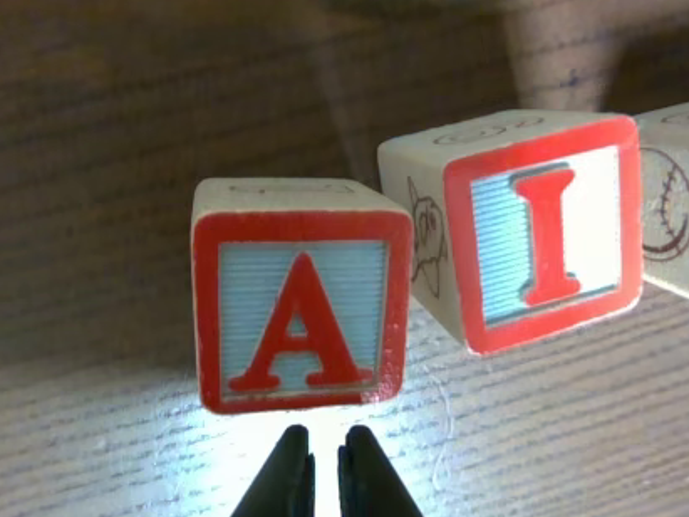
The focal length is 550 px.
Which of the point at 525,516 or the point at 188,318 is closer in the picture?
the point at 188,318

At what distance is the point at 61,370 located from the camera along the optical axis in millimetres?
97

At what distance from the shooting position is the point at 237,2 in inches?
3.48

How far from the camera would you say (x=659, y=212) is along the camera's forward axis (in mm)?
97

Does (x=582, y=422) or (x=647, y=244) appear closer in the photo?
(x=647, y=244)

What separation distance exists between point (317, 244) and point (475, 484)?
0.086 meters

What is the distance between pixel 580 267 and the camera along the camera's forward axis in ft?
0.271

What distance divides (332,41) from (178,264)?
0.048 meters

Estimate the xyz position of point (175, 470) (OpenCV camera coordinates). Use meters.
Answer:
(-0.034, 0.043, 0.109)

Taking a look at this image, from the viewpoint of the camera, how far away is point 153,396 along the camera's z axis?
0.103 metres

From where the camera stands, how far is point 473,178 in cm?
7.5

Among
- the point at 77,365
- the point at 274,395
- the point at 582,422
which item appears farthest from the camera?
the point at 582,422

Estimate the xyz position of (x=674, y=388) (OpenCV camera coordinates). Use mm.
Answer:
(81, 32, 135)

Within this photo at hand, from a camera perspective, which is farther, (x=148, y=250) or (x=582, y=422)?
(x=582, y=422)

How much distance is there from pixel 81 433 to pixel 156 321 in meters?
0.027

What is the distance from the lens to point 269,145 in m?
0.096

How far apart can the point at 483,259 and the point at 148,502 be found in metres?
0.084

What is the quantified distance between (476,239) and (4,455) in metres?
0.094

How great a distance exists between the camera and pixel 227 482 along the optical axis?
4.42 inches

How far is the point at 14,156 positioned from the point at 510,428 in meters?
0.115

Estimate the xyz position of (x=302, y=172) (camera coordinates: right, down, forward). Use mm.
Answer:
(-8, -16, 98)

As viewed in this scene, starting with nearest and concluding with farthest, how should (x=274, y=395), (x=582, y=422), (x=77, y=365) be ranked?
(x=274, y=395) < (x=77, y=365) < (x=582, y=422)

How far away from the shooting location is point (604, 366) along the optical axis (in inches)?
5.05
